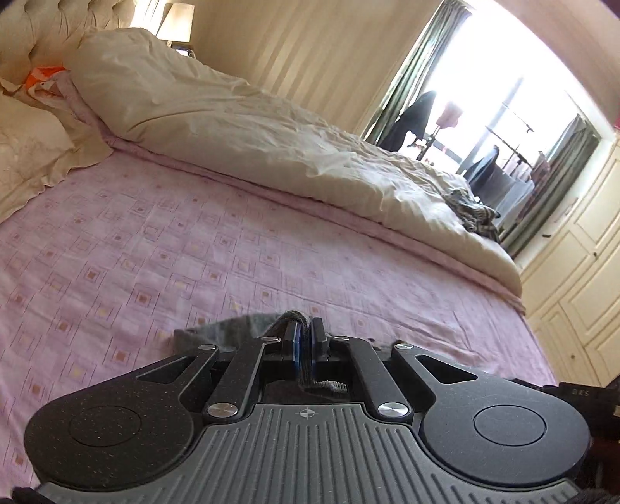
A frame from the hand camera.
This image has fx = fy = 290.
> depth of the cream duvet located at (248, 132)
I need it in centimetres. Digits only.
62.3
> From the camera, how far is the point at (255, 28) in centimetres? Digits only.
159.6
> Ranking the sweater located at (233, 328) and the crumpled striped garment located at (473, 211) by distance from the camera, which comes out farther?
crumpled striped garment
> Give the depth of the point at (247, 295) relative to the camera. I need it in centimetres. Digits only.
40.7
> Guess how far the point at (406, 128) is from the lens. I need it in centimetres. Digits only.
197.9
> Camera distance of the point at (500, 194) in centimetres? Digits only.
184.5
